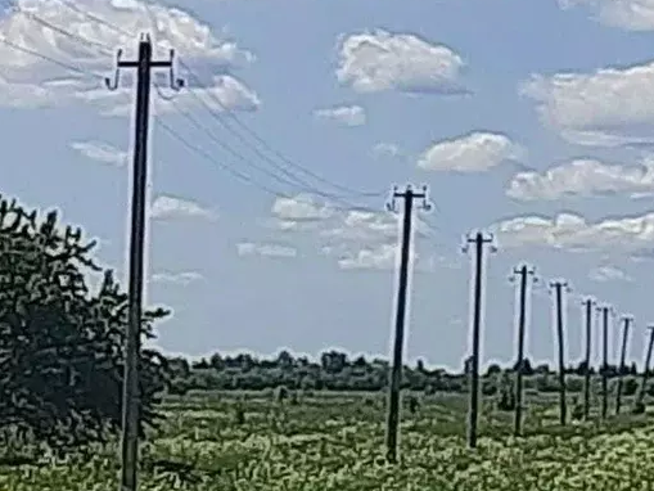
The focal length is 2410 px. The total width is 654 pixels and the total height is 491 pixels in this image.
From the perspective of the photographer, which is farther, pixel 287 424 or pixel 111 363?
pixel 287 424

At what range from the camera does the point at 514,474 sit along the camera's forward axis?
36.1 meters

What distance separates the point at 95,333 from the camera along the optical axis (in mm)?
47513

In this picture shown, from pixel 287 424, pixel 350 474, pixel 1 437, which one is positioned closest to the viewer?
pixel 350 474

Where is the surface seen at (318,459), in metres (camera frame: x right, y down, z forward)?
(-0.16, 3.89, 43.85)

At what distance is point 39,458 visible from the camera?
45365 millimetres

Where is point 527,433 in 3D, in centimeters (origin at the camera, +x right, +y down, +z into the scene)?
(585, 549, 7021)

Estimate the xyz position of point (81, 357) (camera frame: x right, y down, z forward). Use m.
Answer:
(-4.79, 2.19, 47.10)

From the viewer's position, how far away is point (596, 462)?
39.6 meters

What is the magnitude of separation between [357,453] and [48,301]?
6.76 metres

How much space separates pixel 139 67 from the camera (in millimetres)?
32254

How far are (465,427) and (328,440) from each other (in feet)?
64.5

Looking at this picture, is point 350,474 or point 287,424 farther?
point 287,424

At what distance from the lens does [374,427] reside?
70312mm

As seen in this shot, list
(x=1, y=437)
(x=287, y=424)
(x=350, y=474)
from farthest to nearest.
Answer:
(x=287, y=424)
(x=1, y=437)
(x=350, y=474)

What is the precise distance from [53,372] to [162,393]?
3964 mm

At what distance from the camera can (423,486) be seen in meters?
33.6

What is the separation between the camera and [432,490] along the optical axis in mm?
32537

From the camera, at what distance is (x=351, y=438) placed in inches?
2262

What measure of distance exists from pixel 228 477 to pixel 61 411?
10.7 meters

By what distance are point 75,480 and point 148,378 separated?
41.5ft

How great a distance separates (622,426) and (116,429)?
31.3 metres

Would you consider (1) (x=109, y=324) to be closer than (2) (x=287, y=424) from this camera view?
Yes
